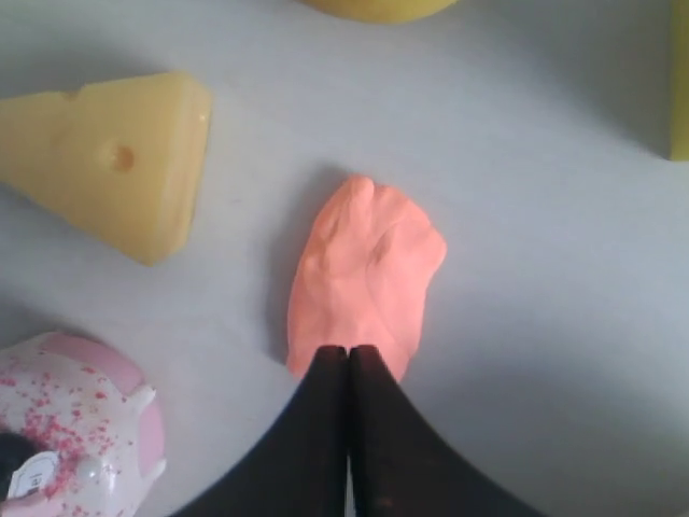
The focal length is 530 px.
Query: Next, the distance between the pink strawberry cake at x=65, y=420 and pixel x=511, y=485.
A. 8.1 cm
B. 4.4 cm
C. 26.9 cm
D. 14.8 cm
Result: D
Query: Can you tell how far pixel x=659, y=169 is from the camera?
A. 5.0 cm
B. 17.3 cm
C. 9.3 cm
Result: B
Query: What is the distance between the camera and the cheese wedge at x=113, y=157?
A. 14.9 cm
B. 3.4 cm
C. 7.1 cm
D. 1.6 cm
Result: A
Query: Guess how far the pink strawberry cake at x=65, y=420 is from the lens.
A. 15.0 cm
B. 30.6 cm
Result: A
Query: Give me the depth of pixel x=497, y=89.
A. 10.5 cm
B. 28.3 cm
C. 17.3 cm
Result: C
